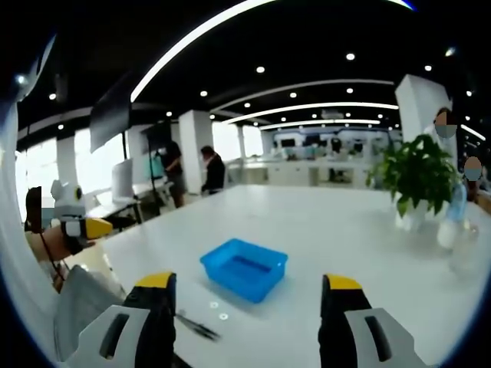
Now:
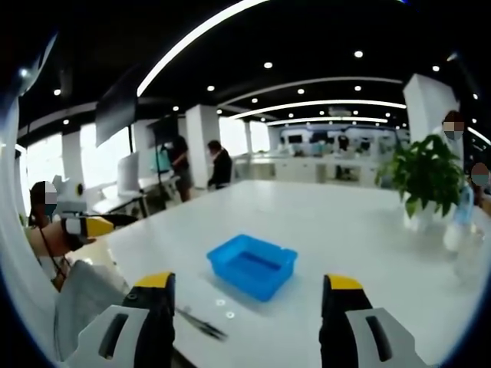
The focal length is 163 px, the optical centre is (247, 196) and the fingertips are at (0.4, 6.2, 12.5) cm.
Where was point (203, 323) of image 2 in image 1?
[197, 325]
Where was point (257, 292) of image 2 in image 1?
[249, 294]
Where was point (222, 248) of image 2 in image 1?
[215, 253]
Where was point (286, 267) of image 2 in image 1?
[277, 269]
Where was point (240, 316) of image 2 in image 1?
[233, 317]
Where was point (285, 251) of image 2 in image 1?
[275, 254]
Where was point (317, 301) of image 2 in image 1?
[315, 301]
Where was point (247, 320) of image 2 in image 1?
[240, 321]
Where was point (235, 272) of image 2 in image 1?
[228, 275]
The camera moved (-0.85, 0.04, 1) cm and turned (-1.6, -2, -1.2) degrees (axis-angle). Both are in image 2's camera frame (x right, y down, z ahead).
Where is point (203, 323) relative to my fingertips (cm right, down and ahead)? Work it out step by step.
In image 1: (197, 325)
Lens distortion: too large to triangulate
Depth ≈ 21.3 cm
Right of the camera ≈ -7.7 cm
Down from the camera ≈ 22.2 cm
From the fingertips = (right, down, depth) − fingertips = (-7.7, 22.2, 21.3) − (0.4, 6.2, 12.5) = (-8.1, 16.0, 8.8) cm
Between the fingers? no
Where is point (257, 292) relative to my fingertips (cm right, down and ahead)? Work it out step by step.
In image 1: (249, 294)
Lens distortion: too large to triangulate
Depth ≈ 25.9 cm
Right of the camera ≈ 1.8 cm
Down from the camera ≈ 17.4 cm
From the fingertips = (right, down, depth) − fingertips = (1.8, 17.4, 25.9) − (0.4, 6.2, 12.5) = (1.4, 11.2, 13.4) cm
Between the fingers? no
